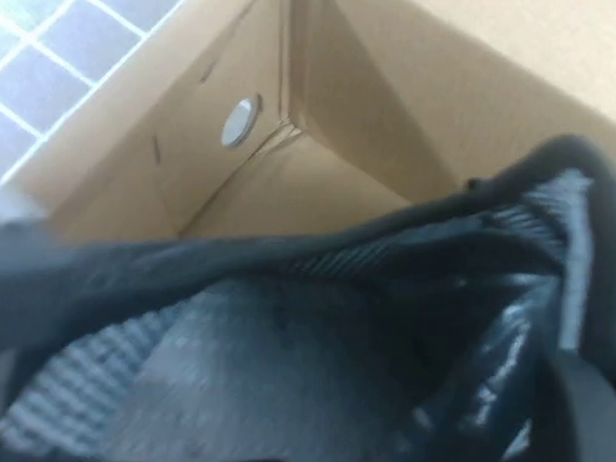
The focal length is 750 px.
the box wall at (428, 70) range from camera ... 29.5cm
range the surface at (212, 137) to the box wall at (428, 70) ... 10.0cm
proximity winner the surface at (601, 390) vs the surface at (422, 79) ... the surface at (601, 390)
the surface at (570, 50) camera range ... 27.5cm
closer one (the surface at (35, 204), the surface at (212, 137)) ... the surface at (35, 204)
